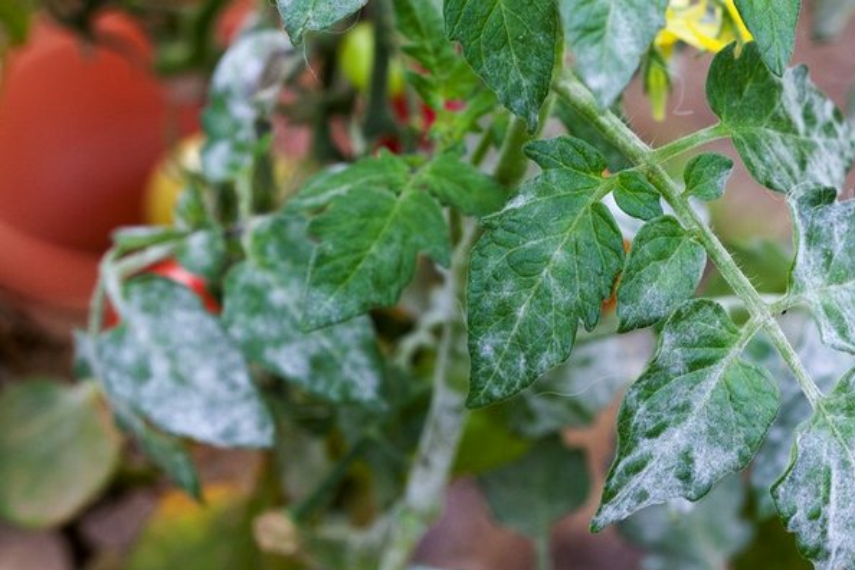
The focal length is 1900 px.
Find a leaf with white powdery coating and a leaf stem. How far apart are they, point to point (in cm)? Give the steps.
Leaf with white powdery coating: at (541, 271), depth ~ 41.7 cm
Leaf stem: at (685, 216), depth ~ 43.0 cm
Difference across the image ~ 3.5 cm
Depth difference = 43.0 - 41.7 = 1.3 cm
Total distance = sqrt(difference across the image**2 + depth difference**2) = sqrt(3.5**2 + 1.3**2) = 3.7 cm
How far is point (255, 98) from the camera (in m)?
0.560
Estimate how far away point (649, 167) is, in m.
0.431
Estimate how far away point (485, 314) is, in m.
0.416
